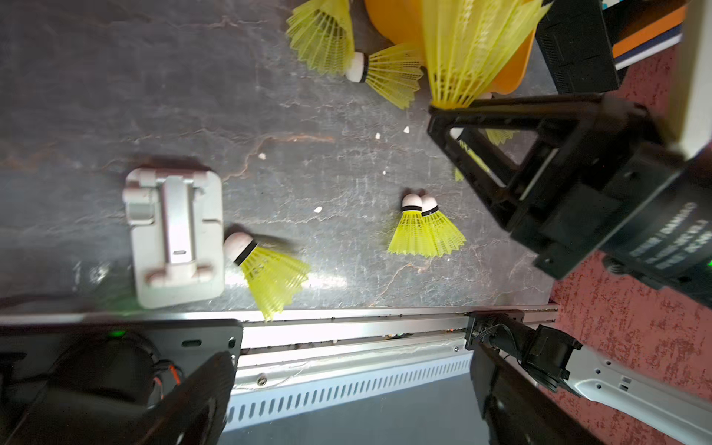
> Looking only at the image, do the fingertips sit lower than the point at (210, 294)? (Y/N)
Y
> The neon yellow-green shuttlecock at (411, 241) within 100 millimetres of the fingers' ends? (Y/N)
N
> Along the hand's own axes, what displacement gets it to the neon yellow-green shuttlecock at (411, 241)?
right 75 millimetres, down 78 millimetres, forward 209 millimetres
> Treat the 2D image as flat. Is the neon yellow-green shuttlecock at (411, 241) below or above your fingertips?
above
